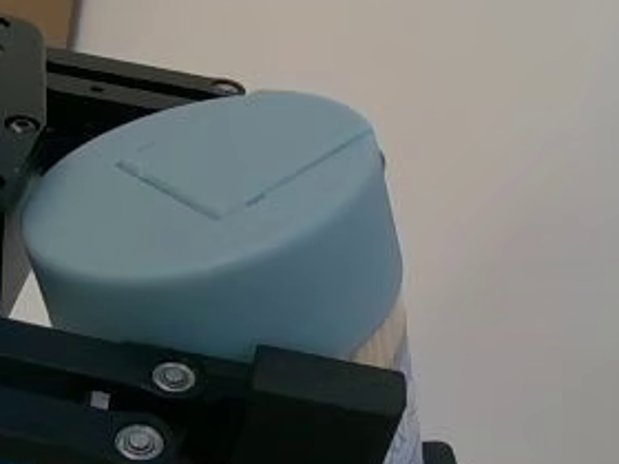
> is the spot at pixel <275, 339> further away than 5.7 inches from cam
No.
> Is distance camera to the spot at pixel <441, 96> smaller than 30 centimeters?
No.
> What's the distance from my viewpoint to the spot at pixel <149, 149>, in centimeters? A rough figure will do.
Roughly 12 centimeters from the viewpoint.
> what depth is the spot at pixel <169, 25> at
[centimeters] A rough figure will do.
69 centimeters or so.
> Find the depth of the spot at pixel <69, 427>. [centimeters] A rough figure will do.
It's about 9 centimeters away.
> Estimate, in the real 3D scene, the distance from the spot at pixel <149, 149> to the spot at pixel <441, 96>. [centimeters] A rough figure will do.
Close to 41 centimeters.
